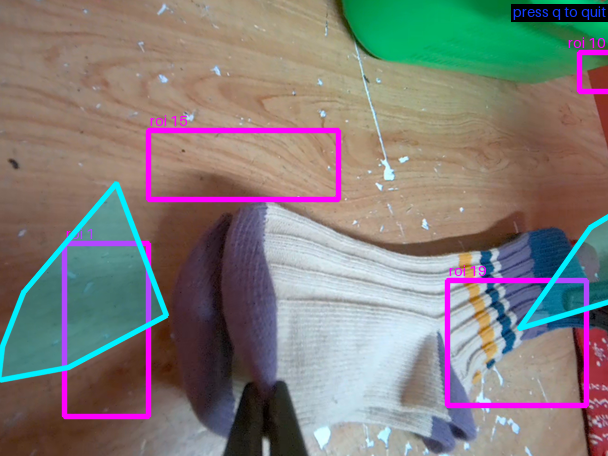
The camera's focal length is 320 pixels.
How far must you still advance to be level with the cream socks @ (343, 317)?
48 mm

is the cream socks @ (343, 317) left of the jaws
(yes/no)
No

